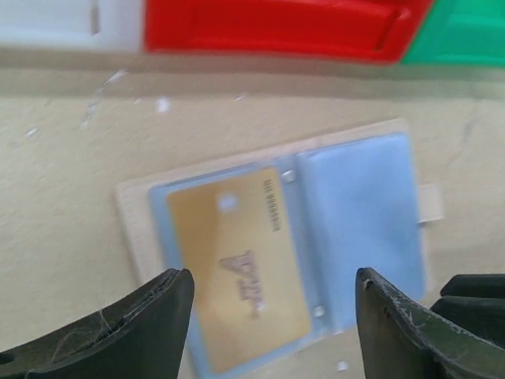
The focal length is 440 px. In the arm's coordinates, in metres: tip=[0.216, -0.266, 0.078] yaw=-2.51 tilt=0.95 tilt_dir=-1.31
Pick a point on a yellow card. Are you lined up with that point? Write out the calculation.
Yellow card: at (229, 215)
Spot straight below the gripper: (217, 262)
Offset right in the image ≈ 0.006 m
Offset up in the image ≈ 0.022 m
Image right, in the arm's axes = (cos(yaw), sin(yaw)) = (cos(-2.51), sin(-2.51)) = (-0.807, -0.590)
Image up, in the arm's axes = (-sin(yaw), cos(yaw)) = (0.590, -0.807)
Move = offset right × image right + offset up × image up = 0.006 × (-0.807, -0.590) + 0.022 × (0.590, -0.807) = (0.008, -0.021) m
Goal = tip + move = (0.216, -0.266) + (0.008, -0.021) = (0.224, -0.287) m
Distance to move = √(0.008² + (-0.021)²) = 0.022 m
Lined up (within 0.02 m)? 0.022 ≥ 0.02, so no
